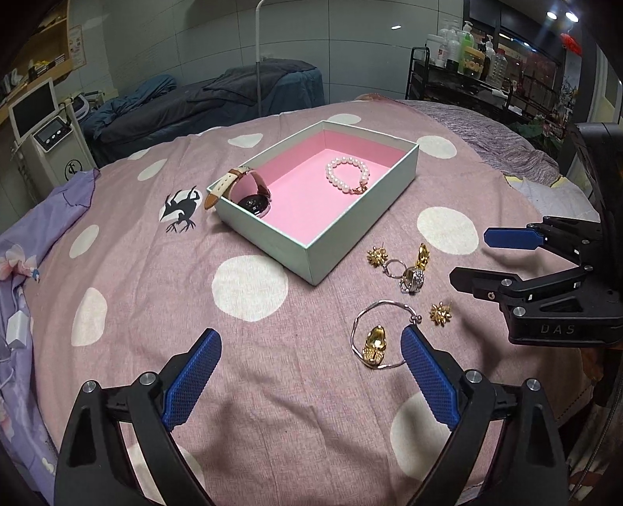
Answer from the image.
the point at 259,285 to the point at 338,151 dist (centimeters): 24.1
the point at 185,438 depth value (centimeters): 11.3
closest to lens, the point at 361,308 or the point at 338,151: point at 361,308
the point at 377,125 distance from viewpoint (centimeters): 38.7
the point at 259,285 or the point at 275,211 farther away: point at 275,211
